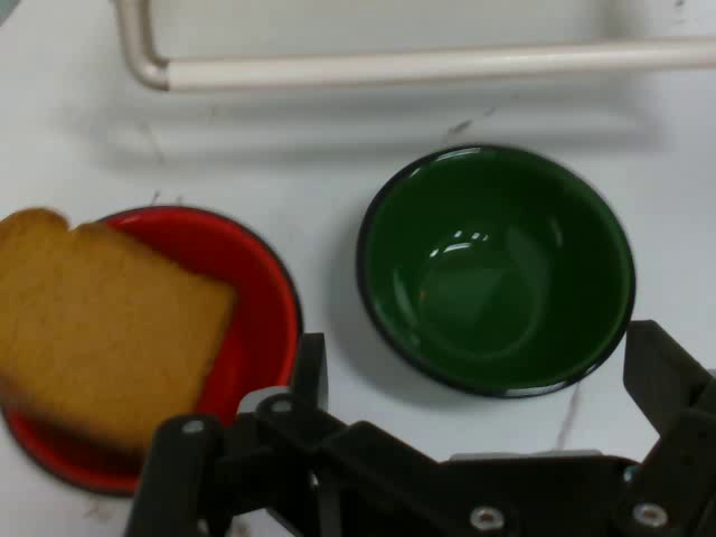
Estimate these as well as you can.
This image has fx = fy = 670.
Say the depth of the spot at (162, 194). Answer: Roughly 436 millimetres
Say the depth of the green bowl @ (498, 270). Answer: Roughly 416 millimetres
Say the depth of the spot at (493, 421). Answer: Roughly 395 millimetres
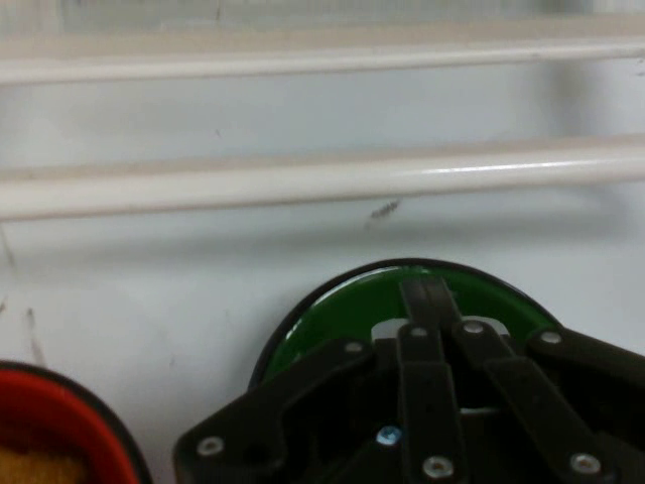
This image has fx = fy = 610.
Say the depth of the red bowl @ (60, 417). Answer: Roughly 240 millimetres
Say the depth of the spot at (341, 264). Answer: Roughly 313 millimetres
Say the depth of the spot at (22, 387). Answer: Roughly 234 millimetres
